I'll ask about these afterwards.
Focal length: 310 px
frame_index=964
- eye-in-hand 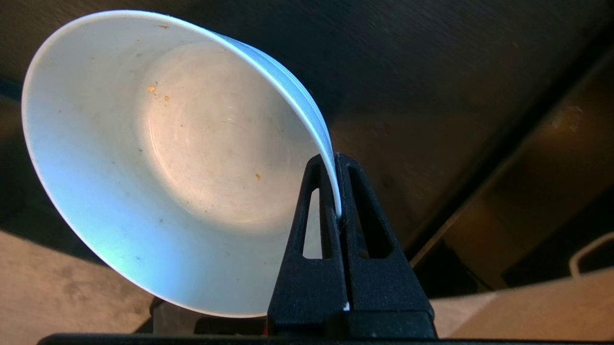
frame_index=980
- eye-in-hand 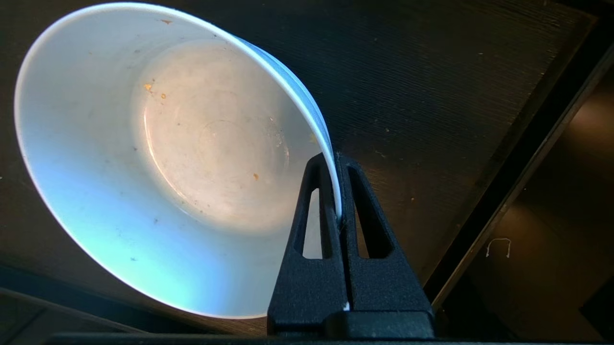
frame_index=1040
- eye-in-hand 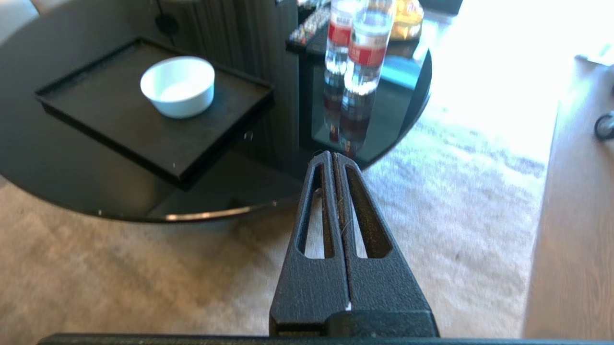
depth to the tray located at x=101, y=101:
54.2 centimetres
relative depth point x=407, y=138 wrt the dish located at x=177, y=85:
55.5 centimetres
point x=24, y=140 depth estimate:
48.4 centimetres
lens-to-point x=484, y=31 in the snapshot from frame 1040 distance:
161.2 centimetres
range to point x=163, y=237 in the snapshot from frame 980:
15.7 centimetres
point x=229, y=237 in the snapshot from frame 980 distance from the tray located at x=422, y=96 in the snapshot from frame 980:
12.9 centimetres
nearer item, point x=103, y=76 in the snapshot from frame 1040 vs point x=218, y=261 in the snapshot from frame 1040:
point x=103, y=76 in the snapshot from frame 1040
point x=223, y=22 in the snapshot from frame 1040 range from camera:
74.4 centimetres
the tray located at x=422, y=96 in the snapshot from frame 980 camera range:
16.4 centimetres
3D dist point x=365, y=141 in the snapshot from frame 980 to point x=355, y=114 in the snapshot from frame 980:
1.7 centimetres
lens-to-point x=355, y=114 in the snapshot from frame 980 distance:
17.4 centimetres
